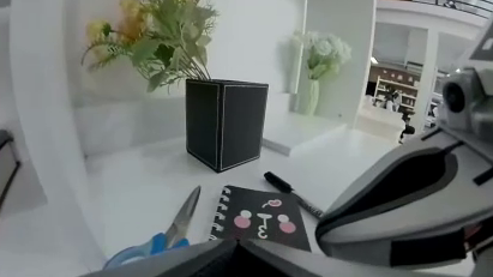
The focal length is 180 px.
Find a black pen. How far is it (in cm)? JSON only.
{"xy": [272, 179], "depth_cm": 22.8}
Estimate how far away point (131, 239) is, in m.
0.133
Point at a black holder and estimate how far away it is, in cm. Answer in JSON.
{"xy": [224, 110], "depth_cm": 21.1}
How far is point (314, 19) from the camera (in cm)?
54.9
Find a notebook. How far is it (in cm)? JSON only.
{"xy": [245, 215], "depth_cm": 15.8}
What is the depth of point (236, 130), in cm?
23.7
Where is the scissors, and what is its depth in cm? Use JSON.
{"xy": [173, 238], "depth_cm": 13.6}
